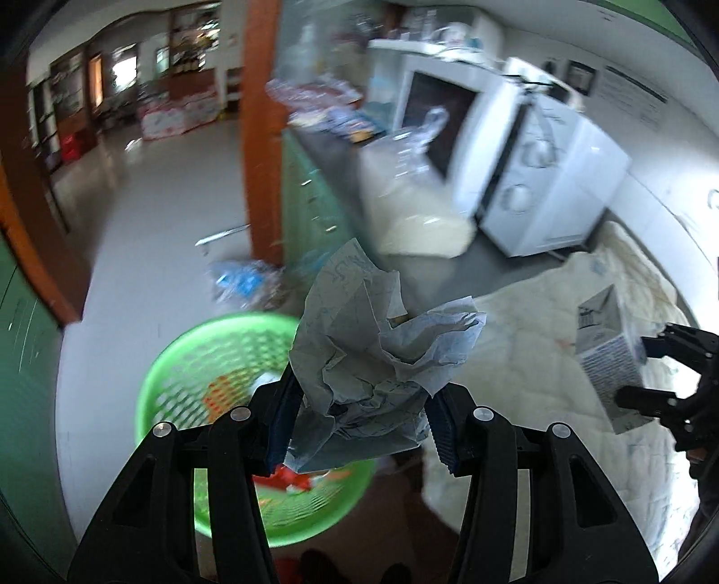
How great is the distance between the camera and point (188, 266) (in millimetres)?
1224

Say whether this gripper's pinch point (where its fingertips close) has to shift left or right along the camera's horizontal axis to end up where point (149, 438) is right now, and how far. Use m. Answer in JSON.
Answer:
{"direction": "left", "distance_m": 0.063}

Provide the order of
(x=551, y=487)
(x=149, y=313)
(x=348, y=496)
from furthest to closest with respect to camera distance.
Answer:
(x=149, y=313)
(x=348, y=496)
(x=551, y=487)

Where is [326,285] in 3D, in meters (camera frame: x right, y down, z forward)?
(-0.014, -0.002, 0.107)

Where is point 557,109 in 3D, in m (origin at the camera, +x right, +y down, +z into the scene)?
(0.240, -0.222, 0.222)

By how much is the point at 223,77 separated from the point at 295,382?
175.46 inches

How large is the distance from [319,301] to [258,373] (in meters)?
0.339

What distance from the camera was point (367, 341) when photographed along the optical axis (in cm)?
9.7

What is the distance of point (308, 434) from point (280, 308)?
3.699 ft

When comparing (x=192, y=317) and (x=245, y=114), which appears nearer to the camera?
(x=245, y=114)

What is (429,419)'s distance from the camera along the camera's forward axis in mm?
90

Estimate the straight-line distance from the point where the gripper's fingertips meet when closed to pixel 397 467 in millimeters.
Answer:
891

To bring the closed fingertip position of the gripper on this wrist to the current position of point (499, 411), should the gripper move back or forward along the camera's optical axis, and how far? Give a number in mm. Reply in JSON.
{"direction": "forward", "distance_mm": 86}

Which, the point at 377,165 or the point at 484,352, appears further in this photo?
the point at 377,165

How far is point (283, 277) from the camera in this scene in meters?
1.209

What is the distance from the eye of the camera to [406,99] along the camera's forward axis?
1.603ft

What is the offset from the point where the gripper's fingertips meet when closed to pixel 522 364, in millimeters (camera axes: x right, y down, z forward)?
(170, 44, 122)

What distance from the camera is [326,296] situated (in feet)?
0.346

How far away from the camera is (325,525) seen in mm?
181

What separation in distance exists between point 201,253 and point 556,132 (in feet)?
5.012

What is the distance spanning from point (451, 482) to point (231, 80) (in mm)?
4544

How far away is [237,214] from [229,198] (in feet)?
0.740

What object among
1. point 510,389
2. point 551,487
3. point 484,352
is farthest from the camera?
point 484,352

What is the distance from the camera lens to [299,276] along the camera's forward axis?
1.104m

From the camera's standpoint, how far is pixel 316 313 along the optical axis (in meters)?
0.103

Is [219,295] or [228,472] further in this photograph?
[219,295]

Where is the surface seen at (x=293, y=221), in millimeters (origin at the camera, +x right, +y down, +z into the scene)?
(-232, -230, 884)
